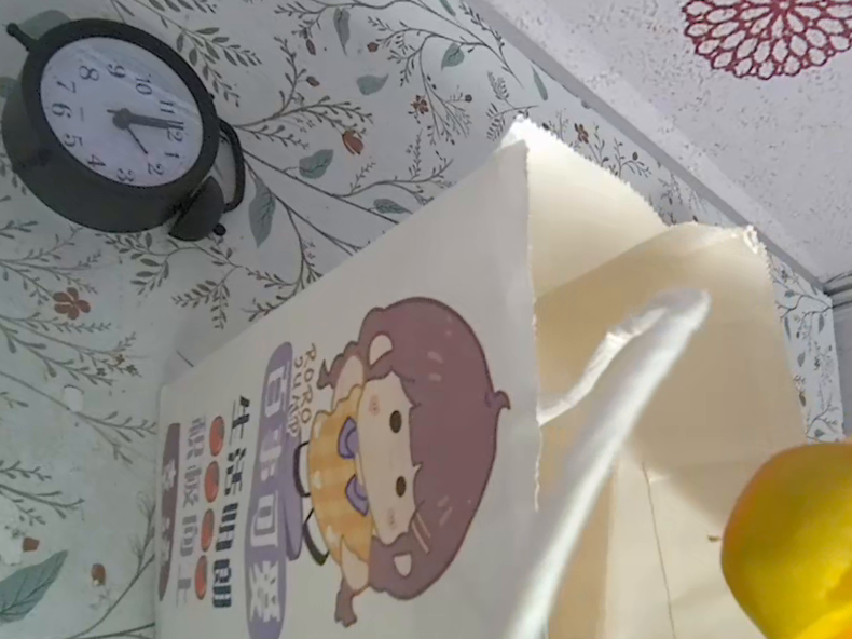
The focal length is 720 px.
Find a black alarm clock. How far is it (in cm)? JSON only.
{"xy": [112, 125], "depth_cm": 34.5}
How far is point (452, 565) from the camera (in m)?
0.16
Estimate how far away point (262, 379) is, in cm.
26.3
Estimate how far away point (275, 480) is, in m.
0.24
